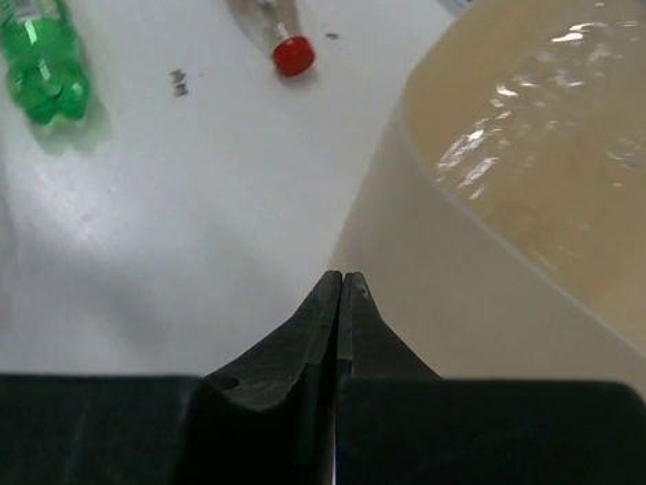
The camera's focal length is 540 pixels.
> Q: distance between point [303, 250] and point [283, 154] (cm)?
Around 9.5 cm, point to point.
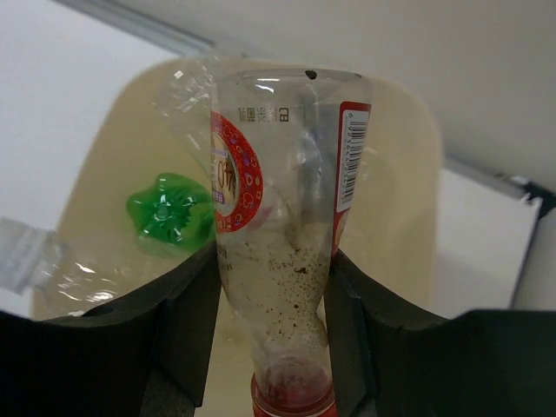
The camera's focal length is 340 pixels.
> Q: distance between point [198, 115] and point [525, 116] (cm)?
Around 38.2 cm, point to point.
